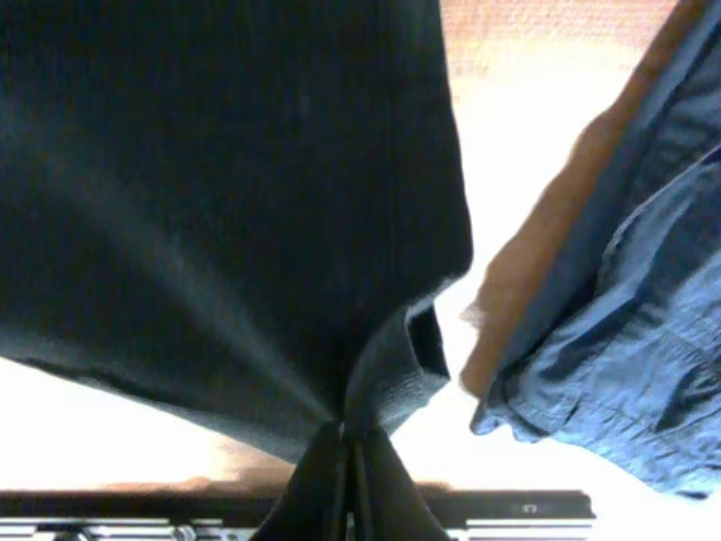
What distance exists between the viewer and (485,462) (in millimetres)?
371

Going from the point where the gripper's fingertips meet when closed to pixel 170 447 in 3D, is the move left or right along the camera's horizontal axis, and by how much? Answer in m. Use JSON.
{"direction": "left", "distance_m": 0.145}

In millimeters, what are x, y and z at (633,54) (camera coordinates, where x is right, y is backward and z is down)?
(113, -203, -89)

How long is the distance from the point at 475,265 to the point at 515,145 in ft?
0.22

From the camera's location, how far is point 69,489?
16.44 inches

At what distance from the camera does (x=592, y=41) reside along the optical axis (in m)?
0.20

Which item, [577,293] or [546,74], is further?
[577,293]

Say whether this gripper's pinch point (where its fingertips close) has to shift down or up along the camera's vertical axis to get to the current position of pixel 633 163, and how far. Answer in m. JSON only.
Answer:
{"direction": "up", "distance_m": 0.081}

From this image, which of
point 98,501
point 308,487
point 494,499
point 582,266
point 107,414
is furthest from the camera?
point 98,501

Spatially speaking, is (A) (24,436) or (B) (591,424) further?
(A) (24,436)

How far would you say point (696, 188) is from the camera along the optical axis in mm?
207

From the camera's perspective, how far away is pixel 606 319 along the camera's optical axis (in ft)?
0.76

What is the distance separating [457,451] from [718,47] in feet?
0.95

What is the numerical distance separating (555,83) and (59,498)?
1.640 ft

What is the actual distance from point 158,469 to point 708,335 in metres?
0.40

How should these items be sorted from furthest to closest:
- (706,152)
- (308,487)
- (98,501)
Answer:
(98,501), (706,152), (308,487)

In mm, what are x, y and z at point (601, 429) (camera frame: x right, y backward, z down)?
(153, -311, 100)

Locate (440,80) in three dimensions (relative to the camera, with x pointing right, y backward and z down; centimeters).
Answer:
(3.4, -21.0, -8.2)

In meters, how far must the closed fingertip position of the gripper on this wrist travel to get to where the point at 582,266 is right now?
0.18

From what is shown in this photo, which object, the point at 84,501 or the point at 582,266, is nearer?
the point at 582,266

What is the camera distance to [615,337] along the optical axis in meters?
0.23

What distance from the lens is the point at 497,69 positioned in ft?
0.68

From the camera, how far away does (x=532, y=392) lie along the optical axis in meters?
0.25

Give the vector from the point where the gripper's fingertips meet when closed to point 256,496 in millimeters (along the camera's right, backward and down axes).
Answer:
(-86, -316, 157)

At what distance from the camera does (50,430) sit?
369 mm

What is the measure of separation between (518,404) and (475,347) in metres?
0.05

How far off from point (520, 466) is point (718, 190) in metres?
0.25
